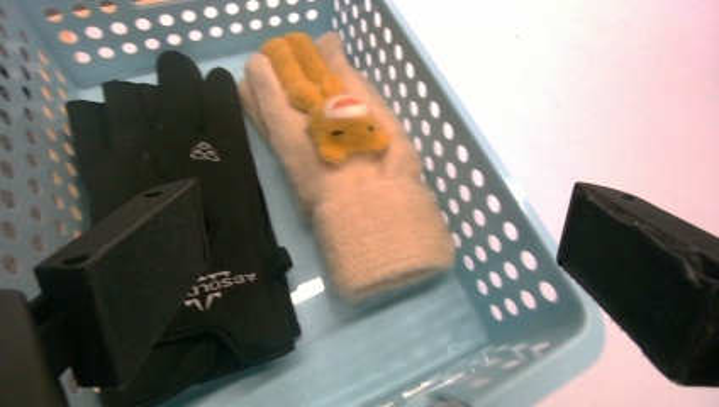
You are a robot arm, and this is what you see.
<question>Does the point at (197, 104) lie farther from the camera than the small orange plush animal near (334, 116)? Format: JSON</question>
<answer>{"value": true}</answer>
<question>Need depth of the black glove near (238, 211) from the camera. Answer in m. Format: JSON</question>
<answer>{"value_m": 0.203}</answer>
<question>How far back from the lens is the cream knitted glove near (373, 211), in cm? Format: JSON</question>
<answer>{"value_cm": 19.2}</answer>
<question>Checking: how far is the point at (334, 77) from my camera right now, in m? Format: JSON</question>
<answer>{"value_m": 0.233}</answer>
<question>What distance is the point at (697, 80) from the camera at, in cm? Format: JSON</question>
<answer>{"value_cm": 34.6}</answer>
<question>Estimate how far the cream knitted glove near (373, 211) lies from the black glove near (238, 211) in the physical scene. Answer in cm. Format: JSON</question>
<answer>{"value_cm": 7.5}</answer>
